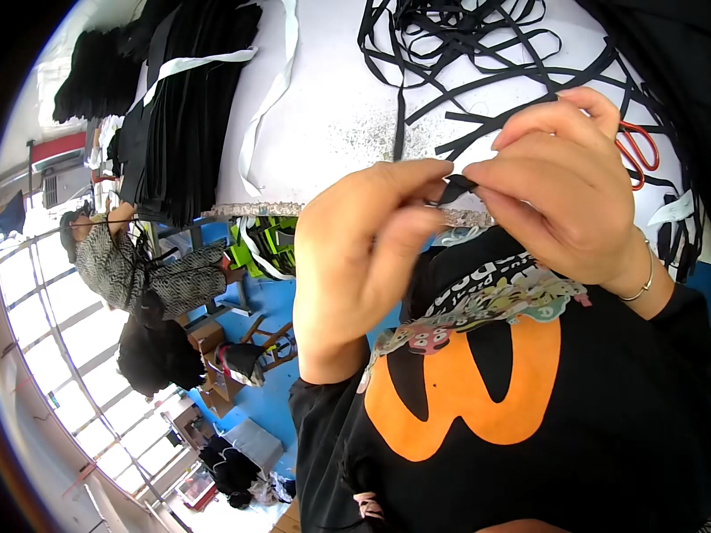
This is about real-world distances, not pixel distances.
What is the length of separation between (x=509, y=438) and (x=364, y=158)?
45.2 cm

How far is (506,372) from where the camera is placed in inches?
5.76

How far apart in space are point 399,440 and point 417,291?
224 mm

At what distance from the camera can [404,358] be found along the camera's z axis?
19.4cm

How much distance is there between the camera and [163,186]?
1.641 feet

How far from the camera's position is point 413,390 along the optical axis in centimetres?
17.8

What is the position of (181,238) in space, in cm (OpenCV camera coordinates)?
(-168.3, -26.1, 221.4)

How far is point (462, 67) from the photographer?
12.76 inches

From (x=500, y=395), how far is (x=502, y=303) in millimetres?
72

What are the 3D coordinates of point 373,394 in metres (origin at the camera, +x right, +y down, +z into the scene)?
(0.011, 0.099, 0.195)

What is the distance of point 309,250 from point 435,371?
12.1 centimetres

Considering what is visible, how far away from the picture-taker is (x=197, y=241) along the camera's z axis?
1986 millimetres

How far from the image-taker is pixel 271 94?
494 mm

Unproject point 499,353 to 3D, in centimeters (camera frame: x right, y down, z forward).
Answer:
(9.2, 5.8, 15.3)

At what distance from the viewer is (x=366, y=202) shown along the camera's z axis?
0.119 meters

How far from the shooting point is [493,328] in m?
0.164
